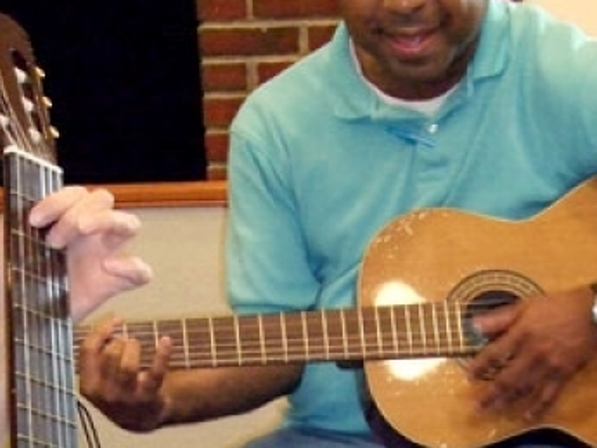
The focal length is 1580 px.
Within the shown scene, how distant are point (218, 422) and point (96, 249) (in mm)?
1691

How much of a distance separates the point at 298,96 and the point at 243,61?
974mm

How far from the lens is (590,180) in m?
2.12

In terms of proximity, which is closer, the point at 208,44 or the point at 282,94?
the point at 282,94

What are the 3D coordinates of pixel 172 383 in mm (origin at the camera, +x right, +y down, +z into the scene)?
(-166, 210, 2084)

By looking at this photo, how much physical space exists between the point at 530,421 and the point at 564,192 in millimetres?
332

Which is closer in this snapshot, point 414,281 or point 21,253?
point 21,253

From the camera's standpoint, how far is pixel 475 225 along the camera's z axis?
2078mm

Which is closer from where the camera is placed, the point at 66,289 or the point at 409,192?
the point at 66,289

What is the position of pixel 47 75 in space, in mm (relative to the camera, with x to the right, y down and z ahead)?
(-493, -291, 3171)

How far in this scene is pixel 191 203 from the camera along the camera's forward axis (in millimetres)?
3179

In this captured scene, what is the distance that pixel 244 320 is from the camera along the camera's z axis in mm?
2057

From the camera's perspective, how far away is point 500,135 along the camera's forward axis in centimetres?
212

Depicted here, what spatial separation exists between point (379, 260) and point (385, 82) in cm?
27

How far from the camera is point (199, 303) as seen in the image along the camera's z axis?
321 centimetres

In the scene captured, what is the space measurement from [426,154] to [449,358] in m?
0.29

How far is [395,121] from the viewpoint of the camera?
2.14 m

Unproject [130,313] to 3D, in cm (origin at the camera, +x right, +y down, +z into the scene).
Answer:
(-34, 18, 321)

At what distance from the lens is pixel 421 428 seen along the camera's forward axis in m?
1.97

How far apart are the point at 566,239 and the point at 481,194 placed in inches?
5.0

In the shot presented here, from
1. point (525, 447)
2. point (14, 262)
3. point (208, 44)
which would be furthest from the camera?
point (208, 44)

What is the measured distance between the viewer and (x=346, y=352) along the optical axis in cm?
202

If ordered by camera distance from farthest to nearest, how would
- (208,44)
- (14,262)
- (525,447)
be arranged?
1. (208,44)
2. (525,447)
3. (14,262)
